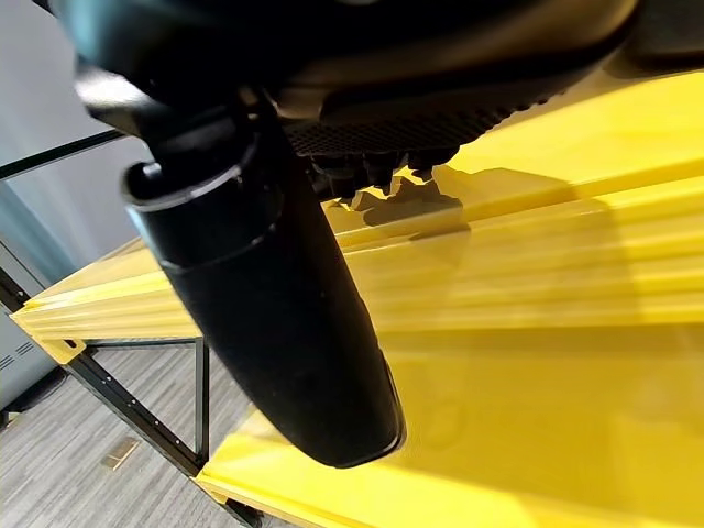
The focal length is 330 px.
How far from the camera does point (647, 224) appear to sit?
92mm

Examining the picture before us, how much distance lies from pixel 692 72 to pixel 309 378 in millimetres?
207

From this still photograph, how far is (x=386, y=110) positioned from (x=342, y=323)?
40 mm

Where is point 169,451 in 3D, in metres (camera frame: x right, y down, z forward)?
(-0.334, 0.331, 0.611)

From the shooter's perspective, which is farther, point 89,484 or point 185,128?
point 89,484

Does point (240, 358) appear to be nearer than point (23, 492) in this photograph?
Yes

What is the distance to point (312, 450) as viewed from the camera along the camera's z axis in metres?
0.077

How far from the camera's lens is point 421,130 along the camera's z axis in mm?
67

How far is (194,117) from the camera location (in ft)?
0.168

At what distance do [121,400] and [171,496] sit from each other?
524 mm

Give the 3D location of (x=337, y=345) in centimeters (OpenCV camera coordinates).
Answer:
(-0.3, 1.4, 6.5)

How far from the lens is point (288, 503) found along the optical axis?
50.8 cm

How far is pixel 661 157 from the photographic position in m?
0.103

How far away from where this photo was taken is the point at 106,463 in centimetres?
113.8

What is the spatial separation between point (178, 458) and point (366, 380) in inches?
28.17

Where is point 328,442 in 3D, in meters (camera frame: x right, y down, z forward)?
(-0.005, 0.038, 0.075)

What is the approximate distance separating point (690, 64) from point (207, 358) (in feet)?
2.527

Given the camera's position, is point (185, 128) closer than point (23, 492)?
Yes

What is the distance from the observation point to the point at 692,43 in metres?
0.129

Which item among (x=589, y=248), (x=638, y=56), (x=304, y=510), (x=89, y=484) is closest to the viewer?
(x=589, y=248)

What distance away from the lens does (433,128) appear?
0.066 m

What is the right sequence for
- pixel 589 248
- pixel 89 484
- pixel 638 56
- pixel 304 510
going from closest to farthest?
pixel 589 248 < pixel 638 56 < pixel 304 510 < pixel 89 484
